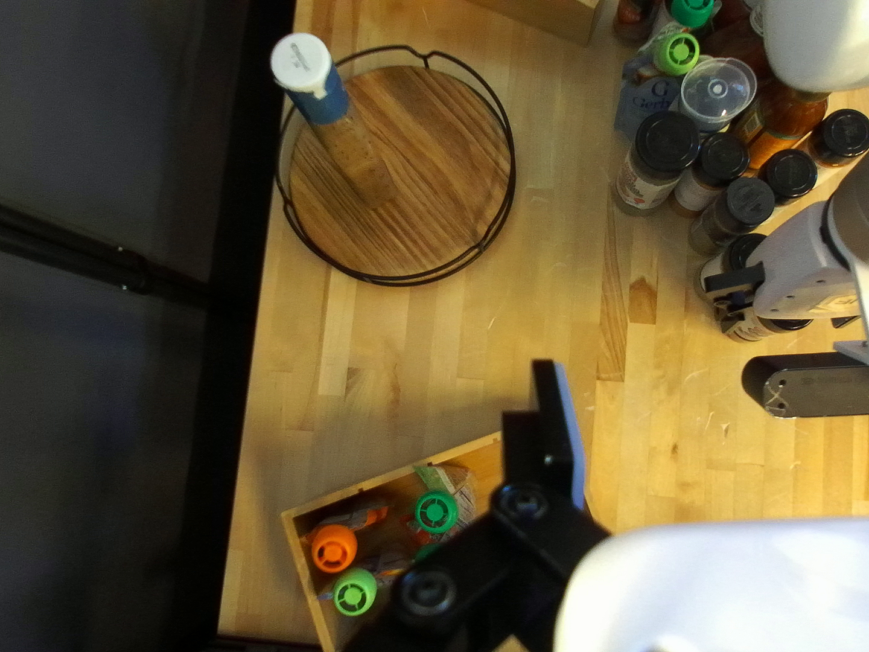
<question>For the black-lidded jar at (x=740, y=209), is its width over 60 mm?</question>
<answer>No</answer>
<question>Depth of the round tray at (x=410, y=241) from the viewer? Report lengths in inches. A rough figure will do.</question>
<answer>25</answer>
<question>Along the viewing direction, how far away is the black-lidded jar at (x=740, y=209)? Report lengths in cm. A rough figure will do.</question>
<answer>54</answer>
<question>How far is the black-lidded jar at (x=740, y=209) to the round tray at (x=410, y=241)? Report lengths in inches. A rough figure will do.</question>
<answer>12</answer>
